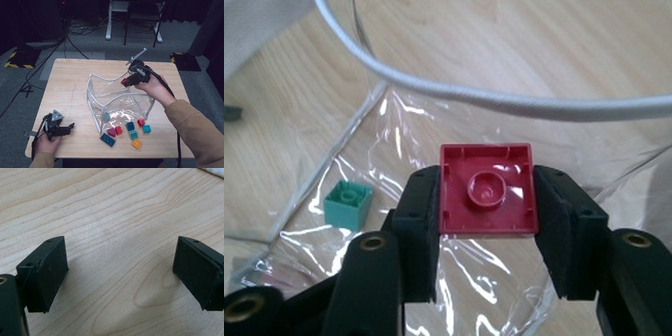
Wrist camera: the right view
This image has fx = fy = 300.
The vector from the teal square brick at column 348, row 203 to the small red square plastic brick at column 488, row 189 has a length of 19.4 centimetres.
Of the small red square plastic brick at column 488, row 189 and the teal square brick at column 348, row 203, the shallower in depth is the small red square plastic brick.
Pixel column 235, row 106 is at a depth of 31.3 centimetres.
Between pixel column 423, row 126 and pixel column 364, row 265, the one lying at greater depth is pixel column 423, row 126.
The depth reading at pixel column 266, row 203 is 29.8 centimetres.
